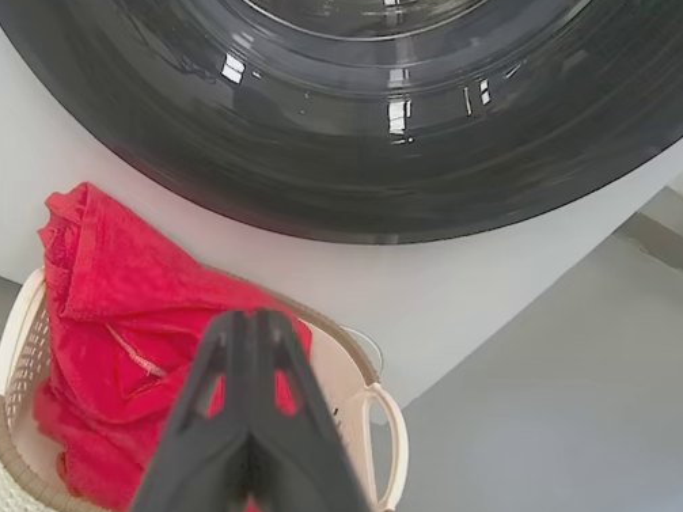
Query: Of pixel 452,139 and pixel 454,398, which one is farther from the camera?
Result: pixel 454,398
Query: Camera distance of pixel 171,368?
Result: about 49.7 centimeters
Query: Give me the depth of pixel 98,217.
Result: about 47.7 centimeters
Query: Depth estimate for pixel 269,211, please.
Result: about 47.6 centimeters
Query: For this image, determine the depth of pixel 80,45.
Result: about 40.3 centimeters
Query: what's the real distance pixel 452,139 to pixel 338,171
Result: about 8.0 centimeters
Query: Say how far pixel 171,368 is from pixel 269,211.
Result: about 14.5 centimeters
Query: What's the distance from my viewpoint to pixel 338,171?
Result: about 46.2 centimeters
